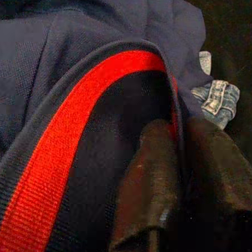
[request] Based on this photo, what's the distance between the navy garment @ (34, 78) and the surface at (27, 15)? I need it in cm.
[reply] 4.4
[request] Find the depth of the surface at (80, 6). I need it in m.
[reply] 0.112
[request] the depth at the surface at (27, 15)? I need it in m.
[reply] 0.108
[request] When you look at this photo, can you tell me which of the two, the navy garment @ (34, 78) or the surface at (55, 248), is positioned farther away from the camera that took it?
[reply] navy garment @ (34, 78)
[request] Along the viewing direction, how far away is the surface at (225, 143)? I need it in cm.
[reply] 6.5
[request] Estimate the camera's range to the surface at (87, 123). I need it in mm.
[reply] 86
